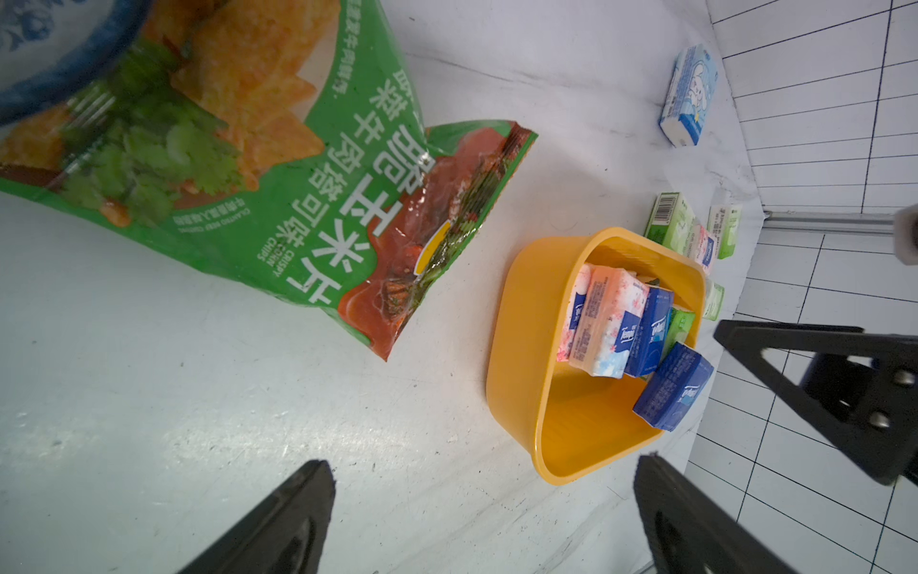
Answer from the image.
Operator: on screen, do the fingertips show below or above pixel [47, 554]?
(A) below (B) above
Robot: B
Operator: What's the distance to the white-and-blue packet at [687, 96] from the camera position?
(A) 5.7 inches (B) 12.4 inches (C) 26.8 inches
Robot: B
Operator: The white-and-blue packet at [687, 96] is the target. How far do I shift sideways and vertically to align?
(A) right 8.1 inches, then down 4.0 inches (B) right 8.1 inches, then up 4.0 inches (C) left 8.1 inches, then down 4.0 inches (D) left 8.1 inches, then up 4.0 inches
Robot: B
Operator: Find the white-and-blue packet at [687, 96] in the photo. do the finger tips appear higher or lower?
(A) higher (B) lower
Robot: B
